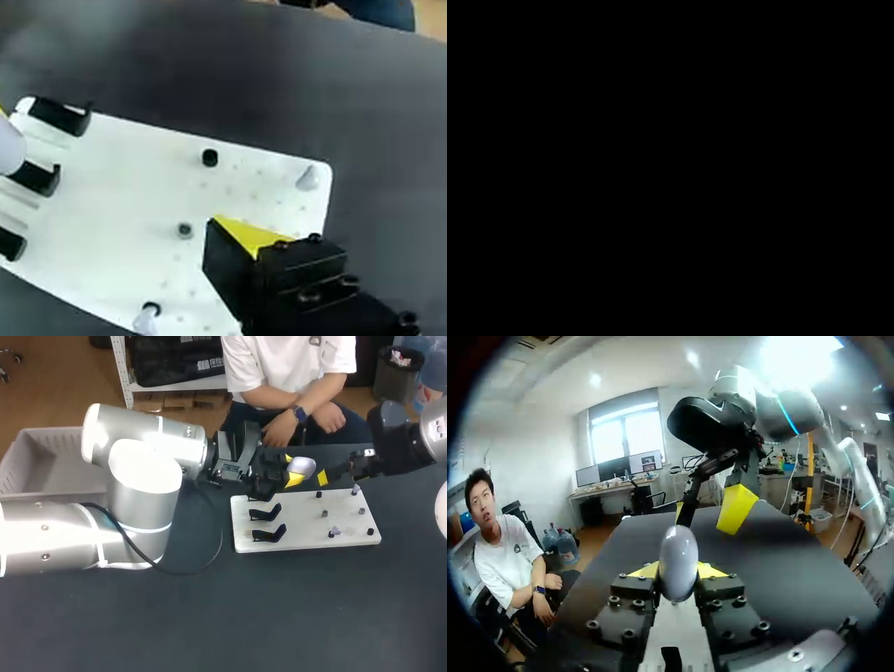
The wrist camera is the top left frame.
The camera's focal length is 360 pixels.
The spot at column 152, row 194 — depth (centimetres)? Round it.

From the viewpoint of this photo, the spot at column 152, row 194 is 27 cm away.

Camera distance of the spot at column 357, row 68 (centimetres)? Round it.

The spot at column 357, row 68 has a depth from the camera of 33 cm.

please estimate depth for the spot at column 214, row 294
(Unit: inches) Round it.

The distance between the lens and the spot at column 214, row 294 is 10 in.

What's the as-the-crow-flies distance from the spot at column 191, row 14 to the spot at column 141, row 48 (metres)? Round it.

The distance from the spot at column 191, row 14 to the spot at column 141, row 48 is 0.07 m.

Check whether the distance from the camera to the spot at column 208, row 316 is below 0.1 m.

no

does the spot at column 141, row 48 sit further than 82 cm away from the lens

no

